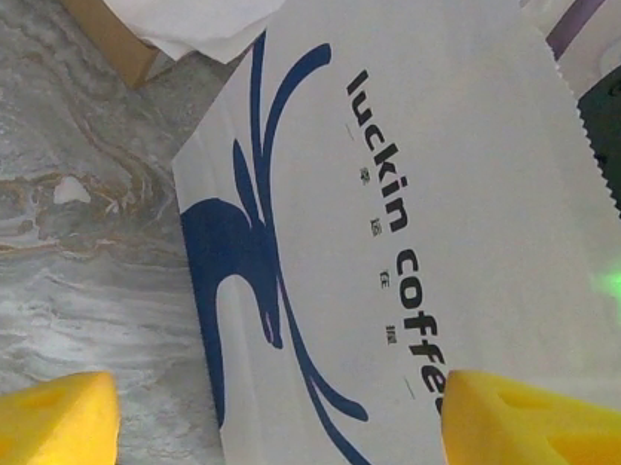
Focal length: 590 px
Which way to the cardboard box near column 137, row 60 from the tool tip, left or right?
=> left
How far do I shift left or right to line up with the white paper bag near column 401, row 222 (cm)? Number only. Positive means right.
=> 3.8
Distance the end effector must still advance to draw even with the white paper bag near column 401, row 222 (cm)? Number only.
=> 9.1
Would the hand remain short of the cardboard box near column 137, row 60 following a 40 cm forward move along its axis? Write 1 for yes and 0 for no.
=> 0
